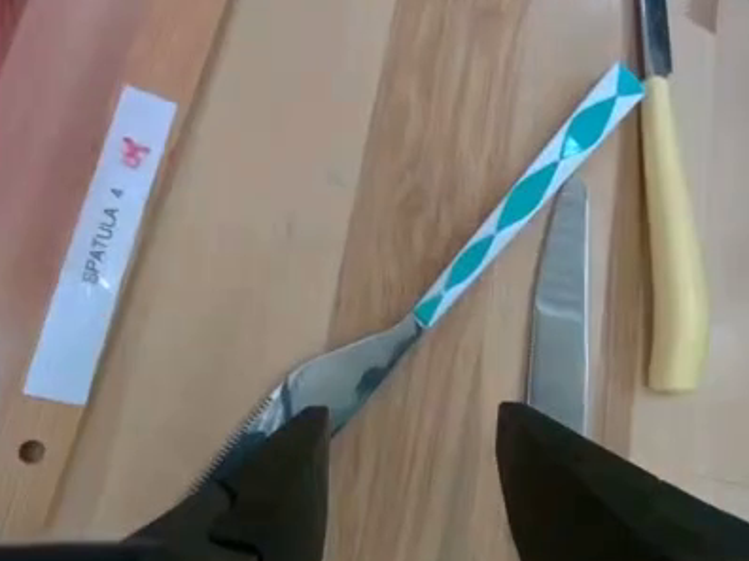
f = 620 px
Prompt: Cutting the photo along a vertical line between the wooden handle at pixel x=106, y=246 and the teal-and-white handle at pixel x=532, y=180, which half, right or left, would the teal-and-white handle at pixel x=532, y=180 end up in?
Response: right

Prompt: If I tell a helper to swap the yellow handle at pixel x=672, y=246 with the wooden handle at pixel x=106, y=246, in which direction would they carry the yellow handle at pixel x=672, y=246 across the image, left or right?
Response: left

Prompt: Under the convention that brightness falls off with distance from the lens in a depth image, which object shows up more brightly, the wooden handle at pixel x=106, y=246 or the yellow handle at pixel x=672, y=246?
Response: the wooden handle

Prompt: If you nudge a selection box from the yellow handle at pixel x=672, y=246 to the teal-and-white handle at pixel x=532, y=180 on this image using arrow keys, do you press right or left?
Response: left

